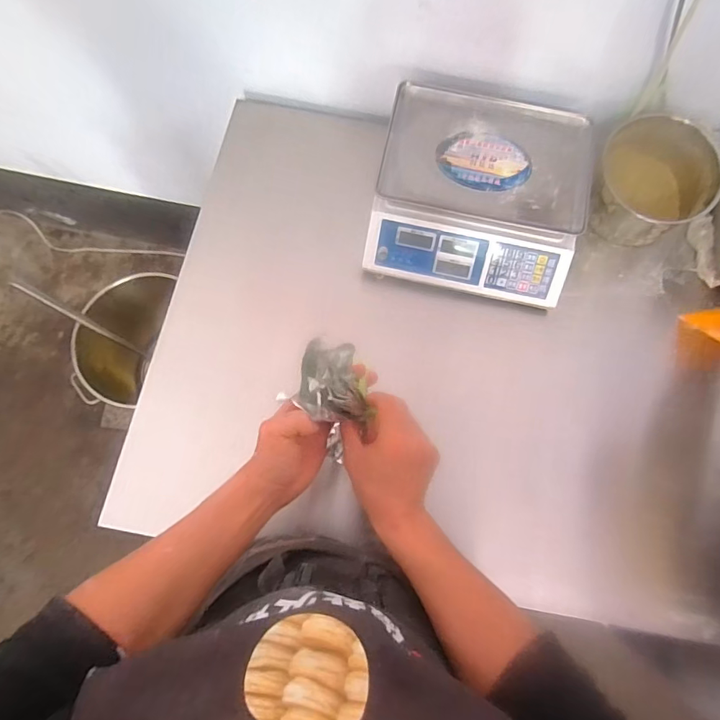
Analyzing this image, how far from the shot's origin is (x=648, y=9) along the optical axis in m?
0.679

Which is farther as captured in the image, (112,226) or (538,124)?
(112,226)

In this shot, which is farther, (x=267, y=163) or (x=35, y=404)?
(x=35, y=404)

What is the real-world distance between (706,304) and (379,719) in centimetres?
85.6

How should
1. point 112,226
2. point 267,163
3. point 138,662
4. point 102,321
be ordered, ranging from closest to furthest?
point 138,662
point 267,163
point 102,321
point 112,226

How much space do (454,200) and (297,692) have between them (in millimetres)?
674

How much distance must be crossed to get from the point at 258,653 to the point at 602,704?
0.278 meters

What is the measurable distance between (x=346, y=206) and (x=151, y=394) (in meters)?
0.442

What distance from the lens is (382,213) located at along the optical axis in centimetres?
77.0

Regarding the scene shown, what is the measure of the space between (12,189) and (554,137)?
1.869 meters

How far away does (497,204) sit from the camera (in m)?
0.738

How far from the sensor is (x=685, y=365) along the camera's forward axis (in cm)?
82.2

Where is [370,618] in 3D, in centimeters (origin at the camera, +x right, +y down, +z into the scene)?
(0.8, 18.9, 34.5)

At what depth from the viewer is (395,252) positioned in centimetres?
79.2

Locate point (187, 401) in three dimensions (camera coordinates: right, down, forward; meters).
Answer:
(-0.288, 0.068, 0.804)

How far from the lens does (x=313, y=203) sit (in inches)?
30.70

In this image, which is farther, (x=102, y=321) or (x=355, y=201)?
(x=102, y=321)

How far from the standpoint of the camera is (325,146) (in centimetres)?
74.0

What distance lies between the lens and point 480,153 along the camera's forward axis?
30.22 inches

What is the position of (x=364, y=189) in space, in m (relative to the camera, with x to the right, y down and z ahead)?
(0.009, -0.278, 0.766)

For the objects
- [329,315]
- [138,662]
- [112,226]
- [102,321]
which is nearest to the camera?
[138,662]

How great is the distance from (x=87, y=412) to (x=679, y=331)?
5.635 ft

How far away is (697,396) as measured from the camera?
83.9 centimetres
